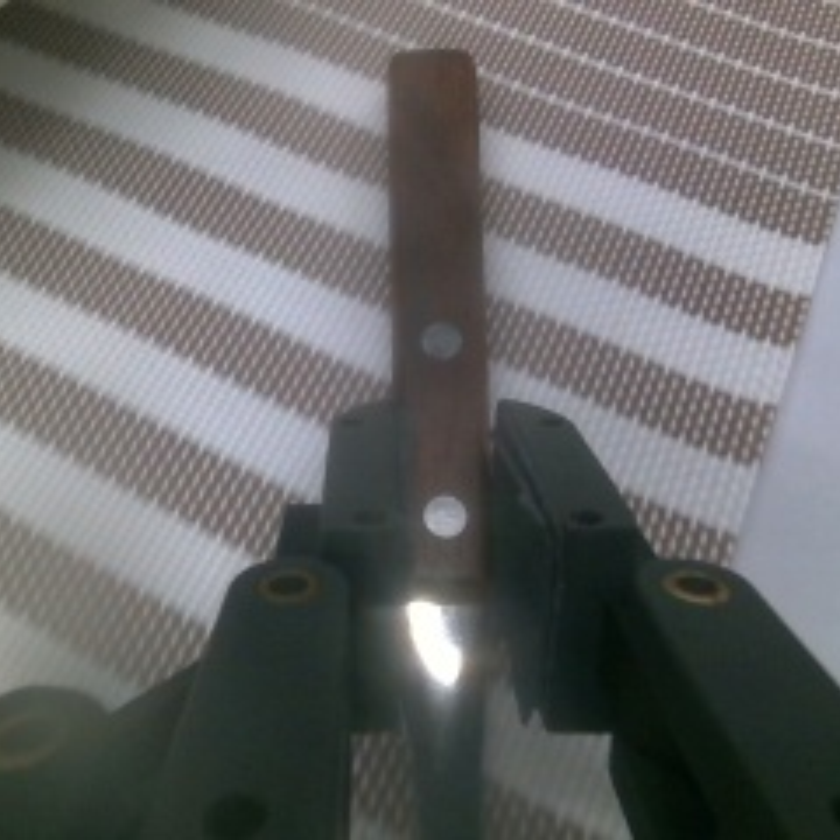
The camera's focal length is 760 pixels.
> The brown wooden handle — how wide is it in reality?
1 centimetre
> From this vantage point, how far off is the striped placemat?
12 centimetres
